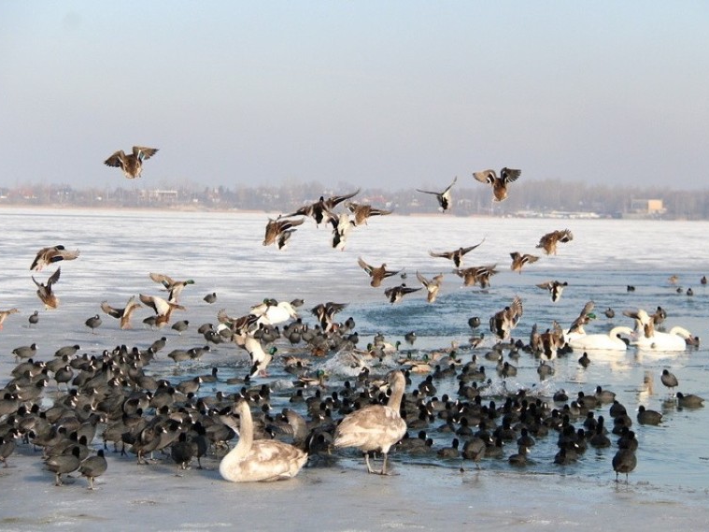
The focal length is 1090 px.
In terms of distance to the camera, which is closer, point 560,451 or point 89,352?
point 560,451

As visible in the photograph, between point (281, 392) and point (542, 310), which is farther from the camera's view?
point (542, 310)

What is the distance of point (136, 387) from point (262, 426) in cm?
381

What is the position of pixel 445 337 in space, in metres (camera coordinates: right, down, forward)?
(1.81, 1.44, 21.80)

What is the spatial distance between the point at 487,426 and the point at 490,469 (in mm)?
1574

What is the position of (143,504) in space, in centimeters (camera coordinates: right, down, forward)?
(-173, 196, 899)

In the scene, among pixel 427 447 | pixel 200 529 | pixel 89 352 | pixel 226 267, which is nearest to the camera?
pixel 200 529

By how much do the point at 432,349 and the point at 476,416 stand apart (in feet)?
23.7

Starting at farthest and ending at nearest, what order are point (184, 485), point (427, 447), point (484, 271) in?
point (484, 271)
point (427, 447)
point (184, 485)

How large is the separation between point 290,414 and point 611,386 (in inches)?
268

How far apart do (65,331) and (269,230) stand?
9.22m

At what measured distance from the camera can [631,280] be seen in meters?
37.1

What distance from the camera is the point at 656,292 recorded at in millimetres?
32836

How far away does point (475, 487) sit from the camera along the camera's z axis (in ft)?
32.7

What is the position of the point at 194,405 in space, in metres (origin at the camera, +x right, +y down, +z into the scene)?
(-1.98, 1.72, 13.55)

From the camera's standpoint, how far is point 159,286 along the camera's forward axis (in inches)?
1173

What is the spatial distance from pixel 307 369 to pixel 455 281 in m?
18.6

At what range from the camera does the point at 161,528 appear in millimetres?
8179

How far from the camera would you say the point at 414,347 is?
20.5 m

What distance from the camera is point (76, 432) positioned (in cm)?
1089

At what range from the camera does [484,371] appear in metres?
17.3

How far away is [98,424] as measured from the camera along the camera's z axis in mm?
12749
